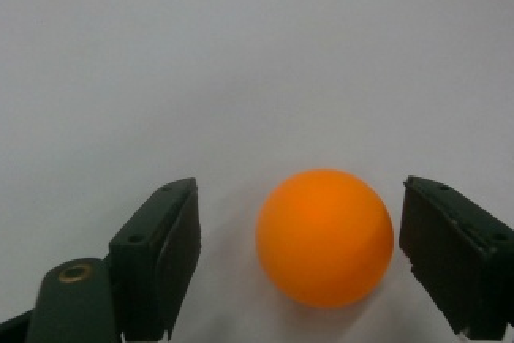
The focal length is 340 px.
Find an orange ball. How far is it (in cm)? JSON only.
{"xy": [325, 229], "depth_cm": 8.8}
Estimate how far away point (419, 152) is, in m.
0.147
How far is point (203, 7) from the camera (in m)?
0.189
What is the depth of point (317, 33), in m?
0.183
